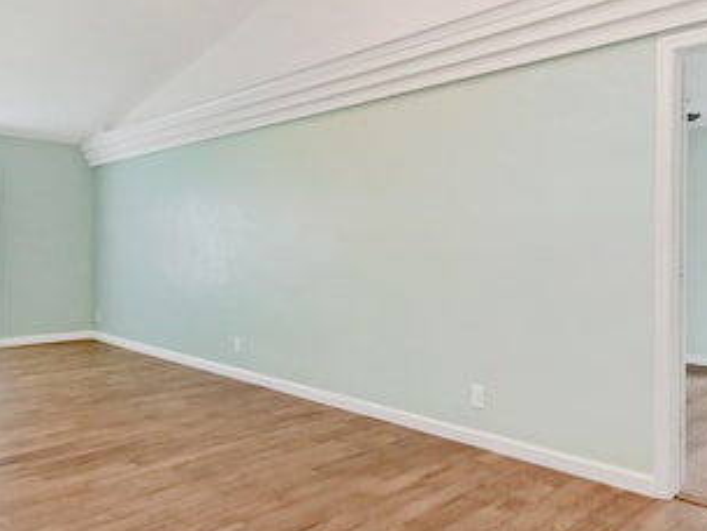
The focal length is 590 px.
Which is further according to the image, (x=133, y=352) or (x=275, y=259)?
(x=133, y=352)

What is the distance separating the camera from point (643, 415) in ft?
9.59

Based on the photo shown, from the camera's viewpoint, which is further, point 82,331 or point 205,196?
point 82,331

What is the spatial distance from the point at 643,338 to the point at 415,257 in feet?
4.98

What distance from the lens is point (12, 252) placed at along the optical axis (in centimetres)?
717

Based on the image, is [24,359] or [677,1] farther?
[24,359]

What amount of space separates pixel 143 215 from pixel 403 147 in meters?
3.97

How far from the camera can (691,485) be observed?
304cm

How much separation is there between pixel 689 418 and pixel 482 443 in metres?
1.79

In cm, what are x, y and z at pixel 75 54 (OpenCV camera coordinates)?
(-252, -192, 544)

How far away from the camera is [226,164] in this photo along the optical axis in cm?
564

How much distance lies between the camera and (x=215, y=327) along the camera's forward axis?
5.77m

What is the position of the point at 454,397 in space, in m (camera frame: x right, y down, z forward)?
(0.64, 0.82, 3.74)

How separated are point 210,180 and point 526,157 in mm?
3439

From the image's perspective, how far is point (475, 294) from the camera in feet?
11.9

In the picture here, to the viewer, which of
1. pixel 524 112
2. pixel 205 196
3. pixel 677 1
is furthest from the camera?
pixel 205 196

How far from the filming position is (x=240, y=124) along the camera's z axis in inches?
214

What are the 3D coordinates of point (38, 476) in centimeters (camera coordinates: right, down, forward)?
(-164, 109, 317)

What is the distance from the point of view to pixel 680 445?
292cm

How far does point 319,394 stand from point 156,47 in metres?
3.47

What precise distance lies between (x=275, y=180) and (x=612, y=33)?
292 centimetres

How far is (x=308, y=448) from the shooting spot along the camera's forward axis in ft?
11.8

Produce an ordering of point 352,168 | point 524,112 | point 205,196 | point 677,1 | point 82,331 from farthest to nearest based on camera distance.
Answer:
point 82,331, point 205,196, point 352,168, point 524,112, point 677,1
